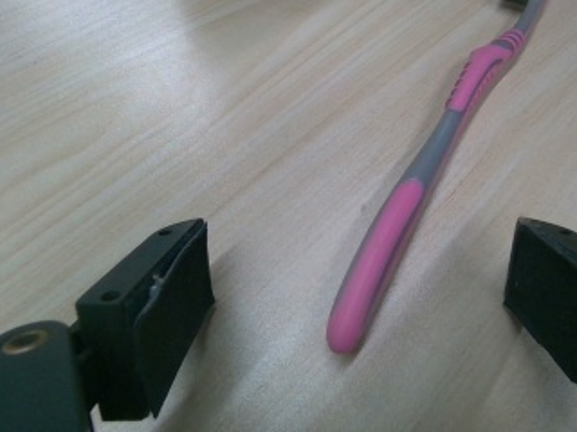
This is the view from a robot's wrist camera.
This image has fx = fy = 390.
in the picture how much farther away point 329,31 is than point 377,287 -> Around 6.0 cm deeper.
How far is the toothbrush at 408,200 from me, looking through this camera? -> It's 10.6 cm away.
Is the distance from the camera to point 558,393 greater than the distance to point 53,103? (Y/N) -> N.
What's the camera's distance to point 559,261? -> Looks like 7.0 cm.
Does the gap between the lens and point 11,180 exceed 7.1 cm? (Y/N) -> Y.
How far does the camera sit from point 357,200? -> It's roughly 11.9 cm from the lens.
